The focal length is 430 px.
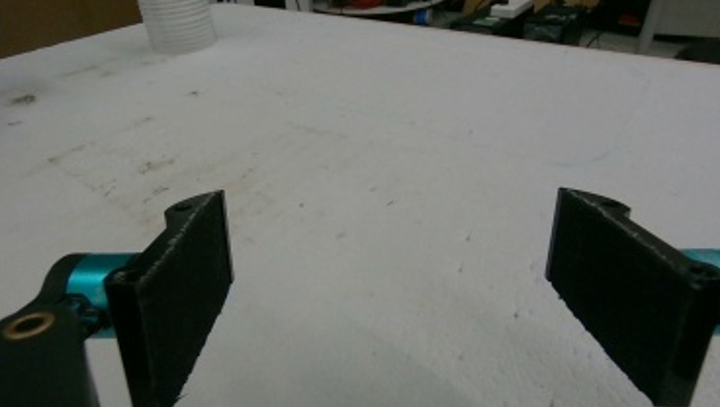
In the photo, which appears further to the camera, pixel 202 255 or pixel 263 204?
pixel 263 204

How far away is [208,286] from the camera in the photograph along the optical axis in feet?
0.297

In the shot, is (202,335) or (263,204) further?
(263,204)

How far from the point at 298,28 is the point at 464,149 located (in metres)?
0.323

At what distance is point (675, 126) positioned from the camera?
10.15 inches

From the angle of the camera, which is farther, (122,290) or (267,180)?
(267,180)

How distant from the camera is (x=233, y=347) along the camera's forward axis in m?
0.149

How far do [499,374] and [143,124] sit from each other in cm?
28.2

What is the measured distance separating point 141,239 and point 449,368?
14.9 cm

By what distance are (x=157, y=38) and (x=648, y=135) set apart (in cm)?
44.0

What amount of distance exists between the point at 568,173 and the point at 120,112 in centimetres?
31.4

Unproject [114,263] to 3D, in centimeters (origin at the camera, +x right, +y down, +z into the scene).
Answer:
(-4.4, 1.1, 7.5)

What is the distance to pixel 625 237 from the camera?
3.06 inches

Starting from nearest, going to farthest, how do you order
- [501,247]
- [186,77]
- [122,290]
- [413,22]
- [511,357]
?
[122,290] → [511,357] → [501,247] → [186,77] → [413,22]

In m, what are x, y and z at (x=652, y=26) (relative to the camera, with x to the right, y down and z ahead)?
(0.978, -0.594, 1.440)

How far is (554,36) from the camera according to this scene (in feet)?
4.889

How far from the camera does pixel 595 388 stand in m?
0.133

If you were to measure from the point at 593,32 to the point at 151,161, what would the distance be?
2.528 meters

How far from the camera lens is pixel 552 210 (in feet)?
0.658

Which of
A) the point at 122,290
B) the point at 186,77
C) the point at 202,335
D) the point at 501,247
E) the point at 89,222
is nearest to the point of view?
the point at 122,290

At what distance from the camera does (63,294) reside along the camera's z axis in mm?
70

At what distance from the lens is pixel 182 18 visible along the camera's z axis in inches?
16.55

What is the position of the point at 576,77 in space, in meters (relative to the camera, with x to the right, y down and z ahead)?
(0.163, -0.096, 0.325)
